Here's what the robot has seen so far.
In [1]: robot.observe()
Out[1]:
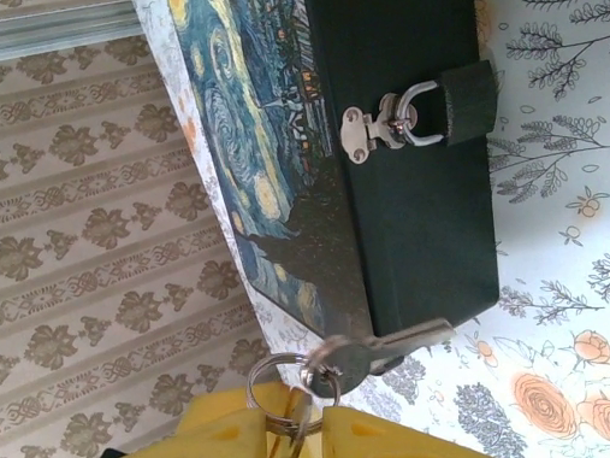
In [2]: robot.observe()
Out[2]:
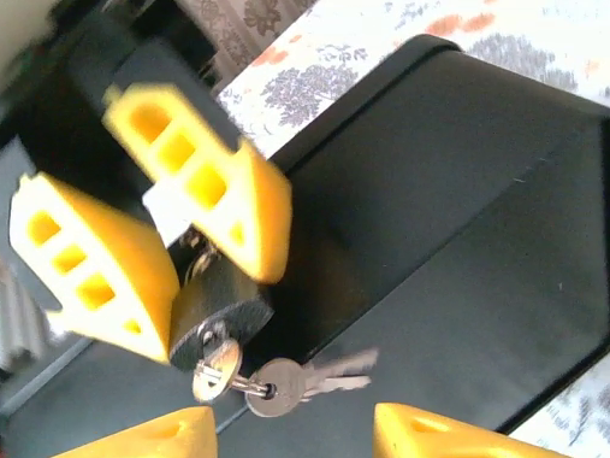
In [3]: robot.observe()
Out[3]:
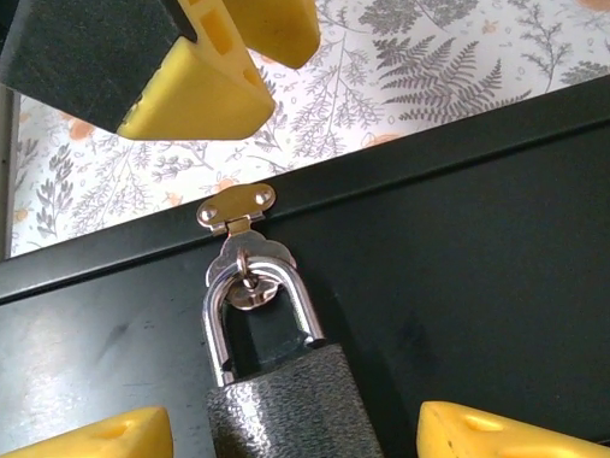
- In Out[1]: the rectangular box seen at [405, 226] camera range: 217 mm
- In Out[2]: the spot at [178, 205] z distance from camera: 126 mm
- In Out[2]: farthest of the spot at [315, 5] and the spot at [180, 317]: the spot at [315, 5]
